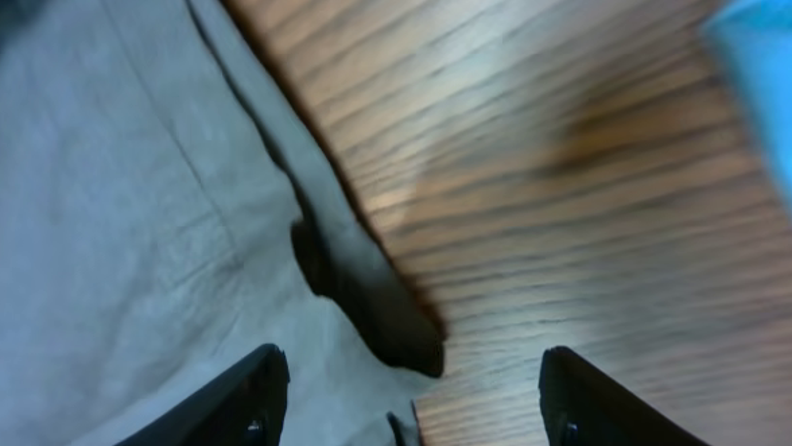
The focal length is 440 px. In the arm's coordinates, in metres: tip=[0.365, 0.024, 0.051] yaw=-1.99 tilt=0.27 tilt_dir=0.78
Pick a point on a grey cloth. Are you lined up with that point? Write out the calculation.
Grey cloth: pixel (144, 279)
Going straight down, the gripper lands at: (456, 256)
Gap right in the picture ≈ -0.138 m
Gap up in the picture ≈ -0.030 m
Picture right, in the arm's axes = (cos(yaw), sin(yaw)) = (cos(-1.99), sin(-1.99)) = (-0.407, -0.913)
Picture up, in the arm's axes = (-sin(yaw), cos(yaw)) = (0.913, -0.407)
Move = gap right × picture right + gap up × picture up = -0.138 × (-0.407, -0.913) + (-0.030) × (0.913, -0.407) = (0.029, 0.138) m
New position = tip + move = (0.365, 0.024) + (0.029, 0.138) = (0.394, 0.162) m
Length of the move = √(0.029² + 0.138²) = 0.141 m
Lined up (within 0.02 m)? 0.141 ≥ 0.02, so no
